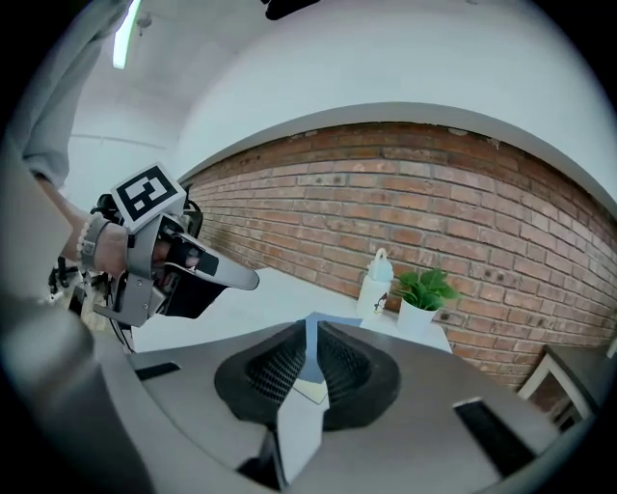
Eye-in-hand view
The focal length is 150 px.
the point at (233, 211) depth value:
97.0 cm
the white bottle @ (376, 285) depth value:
39.8 cm
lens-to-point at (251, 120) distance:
64.1 cm
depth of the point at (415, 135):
39.4 cm
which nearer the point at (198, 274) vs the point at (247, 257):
the point at (198, 274)
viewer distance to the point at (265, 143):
78.4 cm
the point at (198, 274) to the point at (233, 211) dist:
99.4 cm
